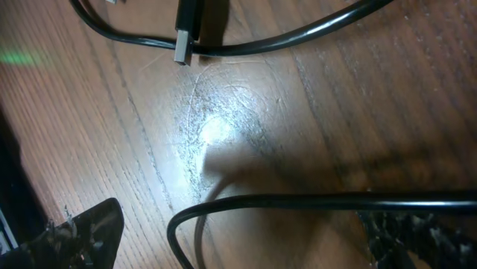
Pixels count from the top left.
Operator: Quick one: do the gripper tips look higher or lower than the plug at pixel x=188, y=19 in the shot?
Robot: lower
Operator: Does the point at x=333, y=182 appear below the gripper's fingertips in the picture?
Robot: no
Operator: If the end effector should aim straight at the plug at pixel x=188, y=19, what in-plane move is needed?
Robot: 2.0 centimeters to the left / 7.2 centimeters up
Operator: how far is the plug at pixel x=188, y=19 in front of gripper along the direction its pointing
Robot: 3.8 centimeters
